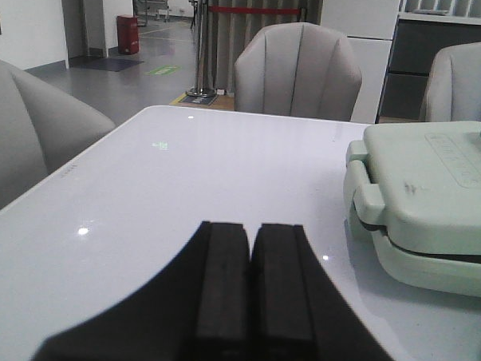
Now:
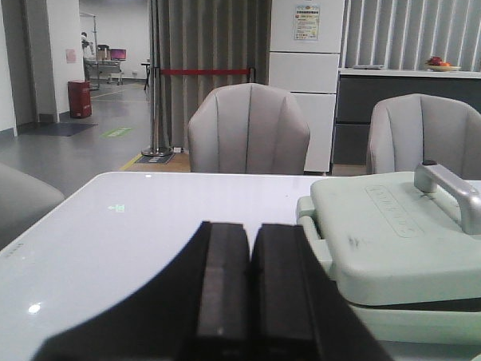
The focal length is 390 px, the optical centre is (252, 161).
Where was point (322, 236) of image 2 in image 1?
[374, 181]
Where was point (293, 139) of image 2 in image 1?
[342, 85]
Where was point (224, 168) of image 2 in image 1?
[268, 111]
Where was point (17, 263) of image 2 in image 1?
[72, 183]
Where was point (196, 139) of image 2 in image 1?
[242, 79]
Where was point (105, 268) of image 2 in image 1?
[153, 195]
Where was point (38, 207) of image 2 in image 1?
[91, 132]
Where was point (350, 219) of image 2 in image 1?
[407, 165]
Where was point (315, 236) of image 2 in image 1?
[366, 180]
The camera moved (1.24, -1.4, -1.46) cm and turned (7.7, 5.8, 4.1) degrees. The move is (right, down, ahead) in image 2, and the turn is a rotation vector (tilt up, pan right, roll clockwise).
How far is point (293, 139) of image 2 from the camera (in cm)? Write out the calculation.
In image 1: (342, 85)
Lens distortion: small
With the camera's turn undone = (342, 85) rotated by (-7.7, -5.8, -4.1) degrees = (296, 135)
Parallax in y = 135 - 139 = -4 px, too small to triangulate
Estimated depth: about 157.0 cm
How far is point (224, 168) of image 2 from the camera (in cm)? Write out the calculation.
In image 1: (268, 111)
Lens distortion: small
With the camera's turn undone = (268, 111) rotated by (-7.7, -5.8, -4.1) degrees = (227, 164)
Parallax in y = 164 - 168 = -4 px, too small to triangulate
Estimated depth: about 167.6 cm
